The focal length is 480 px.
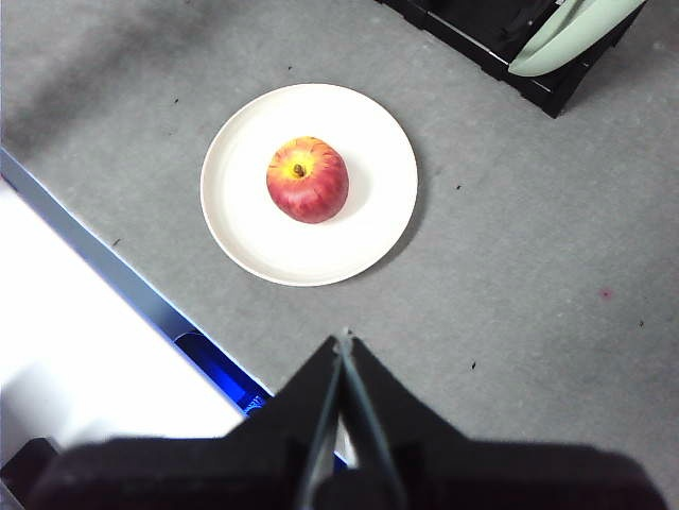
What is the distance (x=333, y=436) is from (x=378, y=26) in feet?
1.616

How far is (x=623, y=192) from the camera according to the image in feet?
1.455

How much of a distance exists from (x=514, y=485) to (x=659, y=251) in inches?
17.92

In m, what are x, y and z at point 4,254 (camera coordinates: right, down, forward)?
(-0.328, 0.001, 0.458)

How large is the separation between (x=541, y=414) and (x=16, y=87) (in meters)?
0.614

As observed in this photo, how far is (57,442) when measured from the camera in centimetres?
40.7

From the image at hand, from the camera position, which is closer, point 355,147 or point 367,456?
point 367,456

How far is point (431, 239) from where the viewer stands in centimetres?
44.5

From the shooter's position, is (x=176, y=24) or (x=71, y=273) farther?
(x=176, y=24)

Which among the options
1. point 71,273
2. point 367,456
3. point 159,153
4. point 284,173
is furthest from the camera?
point 159,153

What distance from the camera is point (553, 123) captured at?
18.39 inches

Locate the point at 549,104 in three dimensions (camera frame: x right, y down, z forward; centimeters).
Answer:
(19.2, -14.2, 46.0)

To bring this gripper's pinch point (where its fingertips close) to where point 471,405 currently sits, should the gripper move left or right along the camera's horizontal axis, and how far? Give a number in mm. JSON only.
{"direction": "right", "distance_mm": 104}

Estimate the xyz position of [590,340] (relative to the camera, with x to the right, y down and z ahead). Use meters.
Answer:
(0.207, 0.074, 0.410)

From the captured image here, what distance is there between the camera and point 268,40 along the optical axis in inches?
20.21

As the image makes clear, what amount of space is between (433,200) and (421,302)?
0.099 metres

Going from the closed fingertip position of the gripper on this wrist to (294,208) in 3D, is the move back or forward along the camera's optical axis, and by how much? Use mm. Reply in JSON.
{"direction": "forward", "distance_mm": 268}

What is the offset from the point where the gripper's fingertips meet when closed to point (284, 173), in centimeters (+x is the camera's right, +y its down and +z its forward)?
(-5.3, -9.3, 26.6)

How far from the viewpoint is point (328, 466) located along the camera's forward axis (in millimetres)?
104

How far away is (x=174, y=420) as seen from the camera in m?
0.409

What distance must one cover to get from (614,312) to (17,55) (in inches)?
26.03

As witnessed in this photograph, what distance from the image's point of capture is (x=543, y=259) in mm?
431

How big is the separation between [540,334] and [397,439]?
1.225ft

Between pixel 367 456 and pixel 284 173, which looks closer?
pixel 367 456

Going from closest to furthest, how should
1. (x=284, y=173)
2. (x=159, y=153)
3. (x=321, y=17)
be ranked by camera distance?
(x=284, y=173) → (x=159, y=153) → (x=321, y=17)

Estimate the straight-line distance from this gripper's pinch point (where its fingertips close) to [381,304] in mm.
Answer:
299

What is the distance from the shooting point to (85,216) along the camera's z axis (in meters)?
0.466
